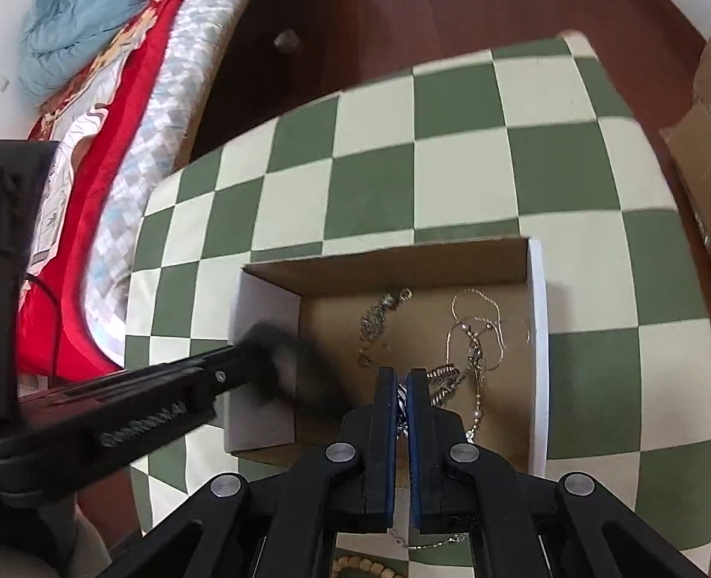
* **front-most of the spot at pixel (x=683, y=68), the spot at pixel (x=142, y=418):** the spot at pixel (x=142, y=418)
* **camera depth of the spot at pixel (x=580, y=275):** 21 centimeters
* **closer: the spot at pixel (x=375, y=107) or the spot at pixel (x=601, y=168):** the spot at pixel (x=601, y=168)
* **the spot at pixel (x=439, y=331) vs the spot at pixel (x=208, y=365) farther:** the spot at pixel (x=439, y=331)
